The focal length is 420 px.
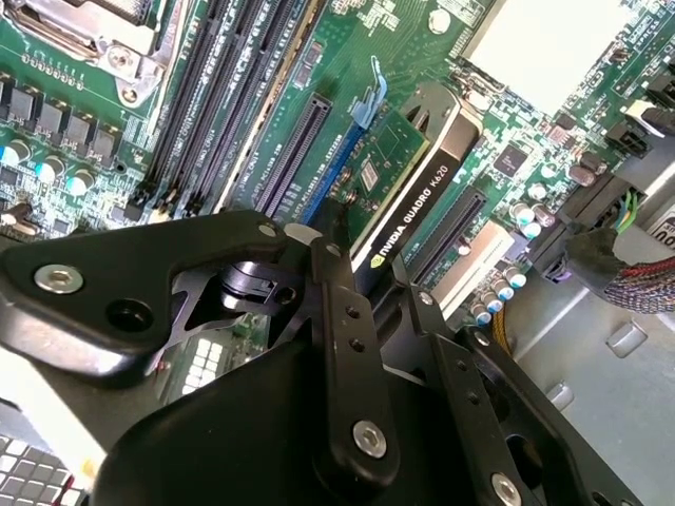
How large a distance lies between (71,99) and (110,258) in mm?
129

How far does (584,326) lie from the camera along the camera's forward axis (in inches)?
7.25

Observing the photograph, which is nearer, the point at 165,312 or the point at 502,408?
the point at 165,312

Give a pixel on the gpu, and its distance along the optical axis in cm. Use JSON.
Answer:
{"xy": [406, 201], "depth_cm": 12.2}

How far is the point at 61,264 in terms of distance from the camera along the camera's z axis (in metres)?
0.07

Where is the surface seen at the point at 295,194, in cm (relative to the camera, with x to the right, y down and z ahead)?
(-1.8, -2.6, 18.9)

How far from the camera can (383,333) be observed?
0.13 meters

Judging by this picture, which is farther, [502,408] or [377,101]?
[377,101]

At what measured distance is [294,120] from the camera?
0.569ft

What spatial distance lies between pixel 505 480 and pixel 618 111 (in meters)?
0.17

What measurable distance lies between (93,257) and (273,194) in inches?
4.67

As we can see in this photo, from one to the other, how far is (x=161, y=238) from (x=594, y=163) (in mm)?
181

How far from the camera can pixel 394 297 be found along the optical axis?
0.435 feet

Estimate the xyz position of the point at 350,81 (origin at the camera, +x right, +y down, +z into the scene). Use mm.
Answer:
(6, -68, 167)

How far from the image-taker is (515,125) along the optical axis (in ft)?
0.59

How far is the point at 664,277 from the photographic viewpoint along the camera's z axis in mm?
129

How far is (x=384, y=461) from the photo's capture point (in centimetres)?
6.2

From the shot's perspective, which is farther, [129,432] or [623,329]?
[623,329]
